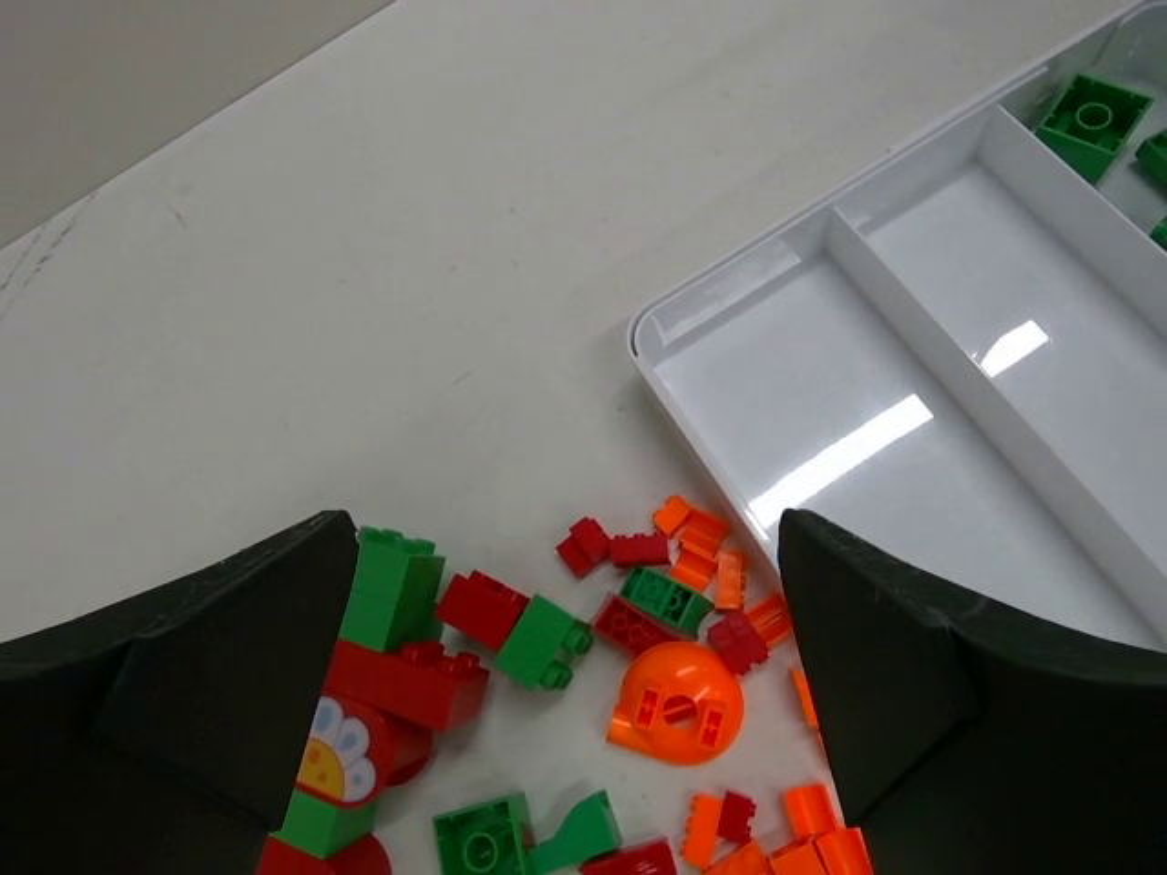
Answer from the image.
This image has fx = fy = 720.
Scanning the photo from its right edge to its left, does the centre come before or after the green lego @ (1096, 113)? after
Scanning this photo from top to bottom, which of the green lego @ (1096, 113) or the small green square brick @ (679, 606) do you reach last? the small green square brick
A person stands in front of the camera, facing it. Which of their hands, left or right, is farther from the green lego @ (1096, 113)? right
